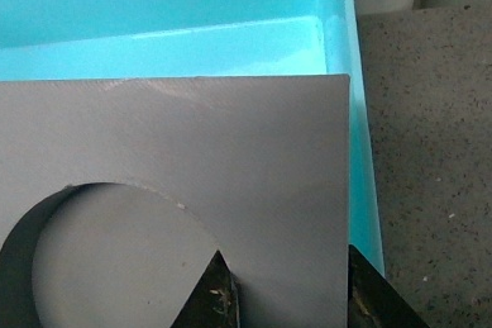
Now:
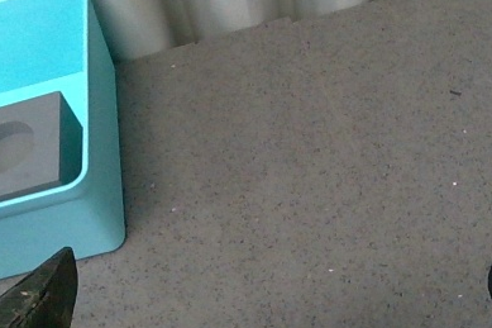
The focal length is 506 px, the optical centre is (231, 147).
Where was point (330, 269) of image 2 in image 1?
out of view
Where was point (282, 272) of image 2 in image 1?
out of view
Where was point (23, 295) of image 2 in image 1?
on the gripper
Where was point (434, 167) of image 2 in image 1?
out of view
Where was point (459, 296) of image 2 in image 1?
out of view
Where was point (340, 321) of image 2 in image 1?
out of view
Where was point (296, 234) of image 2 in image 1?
out of view
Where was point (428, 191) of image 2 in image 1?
out of view
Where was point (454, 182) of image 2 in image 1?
out of view
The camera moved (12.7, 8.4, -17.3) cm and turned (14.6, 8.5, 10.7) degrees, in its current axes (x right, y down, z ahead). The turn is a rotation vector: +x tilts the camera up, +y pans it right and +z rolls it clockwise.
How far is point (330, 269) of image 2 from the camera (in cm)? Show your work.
In image 1: out of view, so can't triangulate
Depth: about 35.4 cm
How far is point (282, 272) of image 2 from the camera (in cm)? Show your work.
In image 1: out of view, so can't triangulate
Depth: about 35.8 cm
